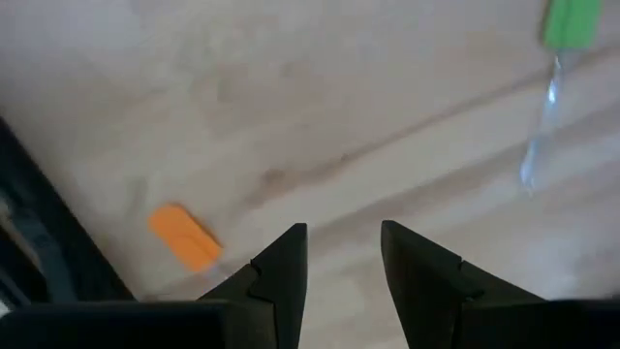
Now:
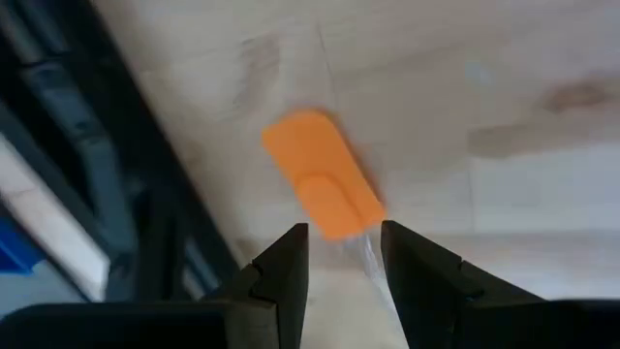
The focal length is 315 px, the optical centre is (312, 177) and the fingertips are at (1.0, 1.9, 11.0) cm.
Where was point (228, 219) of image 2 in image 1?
[134, 283]
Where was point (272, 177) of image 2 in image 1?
[157, 245]
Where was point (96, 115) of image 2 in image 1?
[48, 232]
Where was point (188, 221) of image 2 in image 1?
[109, 288]
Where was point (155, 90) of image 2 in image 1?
[83, 212]
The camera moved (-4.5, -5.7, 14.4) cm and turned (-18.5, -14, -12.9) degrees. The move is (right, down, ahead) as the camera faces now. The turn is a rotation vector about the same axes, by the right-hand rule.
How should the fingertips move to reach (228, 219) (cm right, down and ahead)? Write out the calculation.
Same point in image 1: (134, 283)
Lens distortion: small
With the camera's turn undone = (134, 283) rotated by (18.5, 14, 12.9) degrees = (223, 145)
Parallax in y = 145 - 219 = -74 px
Pixels from centre = 145 - 177 = -32 px
Depth = (focal length * move down - pixels from centre * move ahead) / parallax = (315 * (-5.7) - (-32) * 14.4) / (-74) = (-1795.5 - (-460.8)) / (-74) = -1334.7 / (-74) = 18.0 cm
Right of the camera = (x - centre x) * depth / focal length = (228 - 312) * 18.0 / 315 = -4.8 cm
Down from the camera = (y - centre y) * depth / focal length = (219 - 177) * 18.0 / 315 = 2.4 cm
From the fingertips = (right, down, depth) - fingertips = (-4.8, 2.4, 18.0) - (1.0, 1.9, 11.0) = (-5.8, 0.5, 7.0) cm
Between the fingers? no
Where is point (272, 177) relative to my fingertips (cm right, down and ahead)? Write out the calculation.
Same point in image 1: (157, 245)
Lens distortion: small
With the camera's turn undone = (157, 245) rotated by (18.5, 14, 12.9) degrees = (245, 116)
Parallax in y = 116 - 177 = -61 px
Pixels from centre = 116 - 177 = -61 px
Depth = (focal length * move down - pixels from centre * move ahead) / parallax = (315 * (-5.7) - (-61) * 14.4) / (-61) = (-1795.5 - (-878.4)) / (-61) = -917.1 / (-61) = 15.0 cm
Right of the camera = (x - centre x) * depth / focal length = (272 - 312) * 15.0 / 315 = -1.9 cm
Down from the camera = (y - centre y) * depth / focal length = (177 - 177) * 15.0 / 315 = 0.0 cm
From the fingertips = (right, down, depth) - fingertips = (-1.9, 0.0, 15.0) - (1.0, 1.9, 11.0) = (-2.9, -1.9, 4.0) cm
Between the fingers? no
